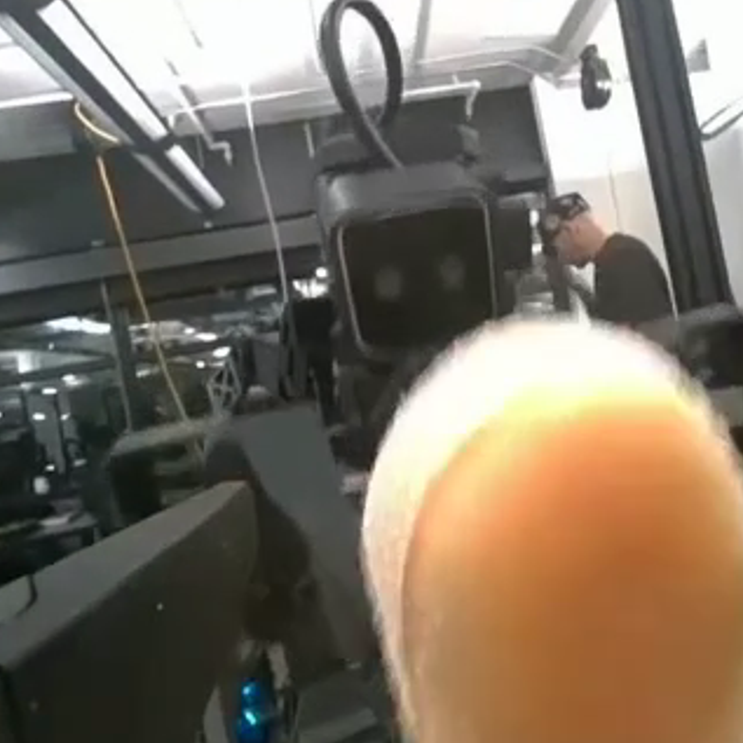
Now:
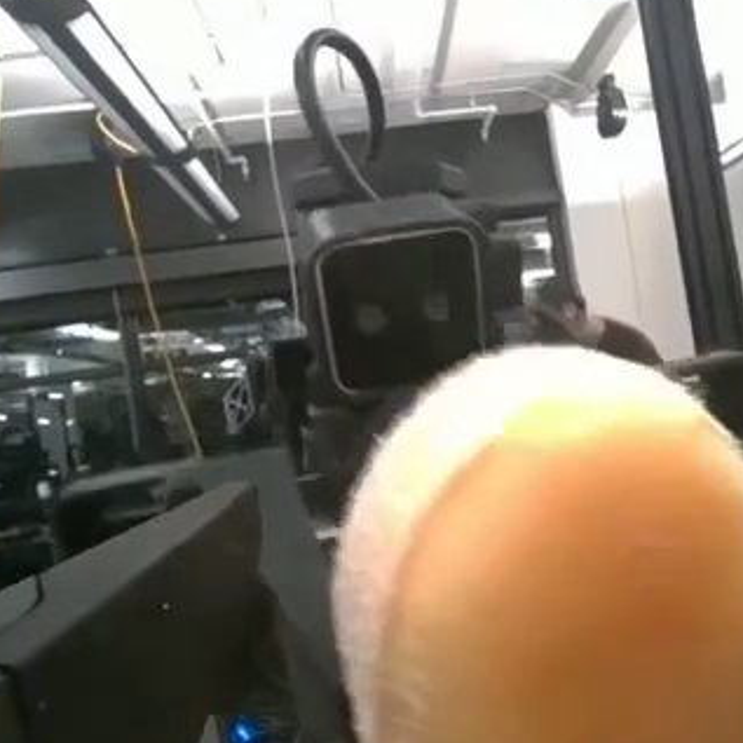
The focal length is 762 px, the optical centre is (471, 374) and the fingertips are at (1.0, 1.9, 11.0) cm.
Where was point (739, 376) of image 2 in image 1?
[733, 334]
